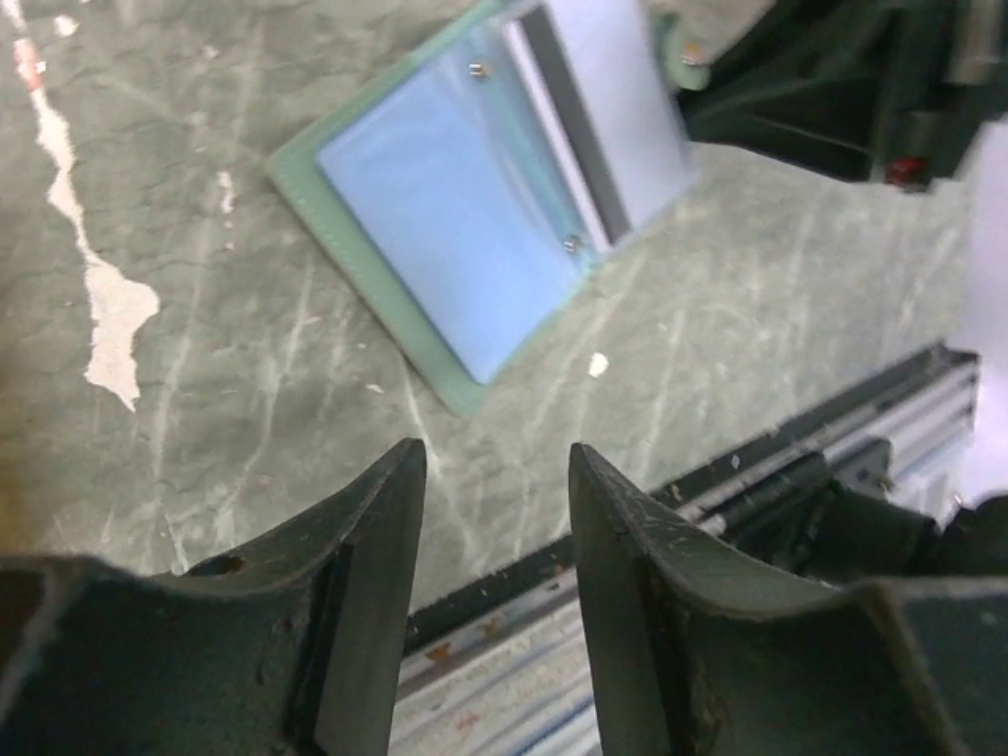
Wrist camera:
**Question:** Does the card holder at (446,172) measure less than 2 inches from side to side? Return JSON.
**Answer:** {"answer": false}

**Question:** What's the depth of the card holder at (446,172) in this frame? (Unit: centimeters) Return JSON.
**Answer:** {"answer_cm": 20.5}

